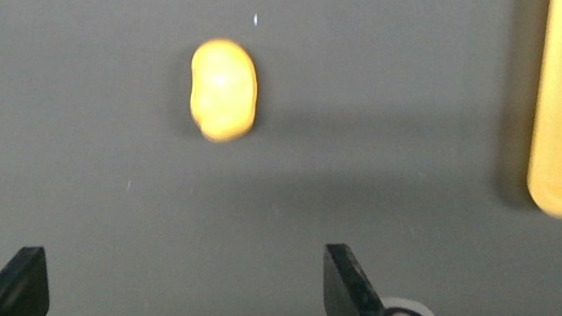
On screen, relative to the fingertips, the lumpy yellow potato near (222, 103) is higher.
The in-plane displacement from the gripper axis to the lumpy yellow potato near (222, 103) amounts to 0.015 meters right and 0.032 meters up.
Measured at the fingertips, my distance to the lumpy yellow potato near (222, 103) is 0.279 meters.
